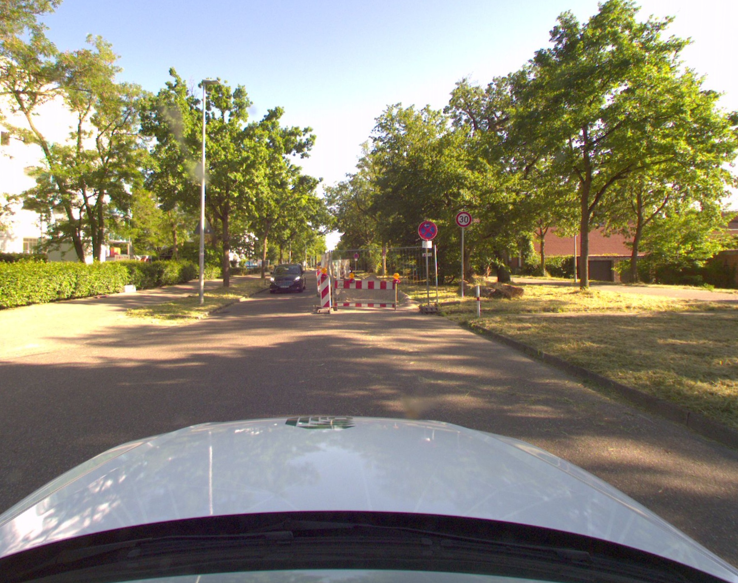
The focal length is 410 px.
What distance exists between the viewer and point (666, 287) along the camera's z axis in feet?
76.6

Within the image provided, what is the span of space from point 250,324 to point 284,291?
42.4 feet

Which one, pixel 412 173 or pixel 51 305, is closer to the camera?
pixel 51 305

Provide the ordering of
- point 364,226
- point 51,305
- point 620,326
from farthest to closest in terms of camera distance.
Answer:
1. point 364,226
2. point 51,305
3. point 620,326

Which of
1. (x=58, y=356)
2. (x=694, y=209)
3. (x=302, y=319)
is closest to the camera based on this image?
(x=58, y=356)

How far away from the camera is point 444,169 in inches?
793

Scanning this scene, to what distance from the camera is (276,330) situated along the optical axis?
9617 mm

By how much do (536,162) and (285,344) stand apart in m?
22.7

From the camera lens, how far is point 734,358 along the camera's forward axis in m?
6.14

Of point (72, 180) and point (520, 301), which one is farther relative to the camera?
point (72, 180)

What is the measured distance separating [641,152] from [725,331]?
8.05 m

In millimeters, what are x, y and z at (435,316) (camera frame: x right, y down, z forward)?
(1853, 684, 12621)

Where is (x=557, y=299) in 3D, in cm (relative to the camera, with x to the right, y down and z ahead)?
(640, 20, 1550)

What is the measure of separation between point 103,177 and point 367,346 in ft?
73.1

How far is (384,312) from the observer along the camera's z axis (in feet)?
43.6

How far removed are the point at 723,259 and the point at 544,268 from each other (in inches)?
474

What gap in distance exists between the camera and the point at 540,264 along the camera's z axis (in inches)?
1576

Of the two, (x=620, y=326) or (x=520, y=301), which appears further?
(x=520, y=301)

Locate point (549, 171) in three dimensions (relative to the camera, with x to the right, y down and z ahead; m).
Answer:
(6.42, -4.37, 15.78)

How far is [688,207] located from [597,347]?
24.6 m

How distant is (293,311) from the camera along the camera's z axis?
13.6m

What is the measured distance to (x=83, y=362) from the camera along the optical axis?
254 inches

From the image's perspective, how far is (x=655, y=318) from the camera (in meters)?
10.5
